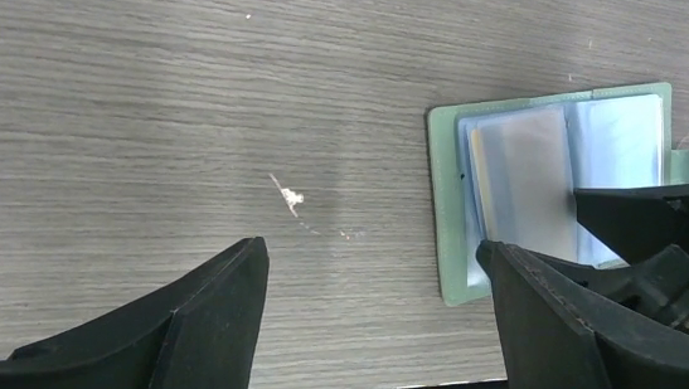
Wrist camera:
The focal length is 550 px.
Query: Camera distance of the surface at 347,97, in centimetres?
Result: The surface at 347,97 sits about 25.8 centimetres away.
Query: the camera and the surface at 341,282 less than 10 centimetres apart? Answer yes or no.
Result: no
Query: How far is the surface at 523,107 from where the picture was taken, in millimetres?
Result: Close to 284 millimetres.
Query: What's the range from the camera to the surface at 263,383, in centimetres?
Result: That's 26.7 centimetres.
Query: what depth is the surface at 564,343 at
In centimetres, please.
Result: Roughly 8.8 centimetres from the viewpoint.
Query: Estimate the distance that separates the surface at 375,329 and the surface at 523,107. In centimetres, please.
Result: About 14.0 centimetres apart.
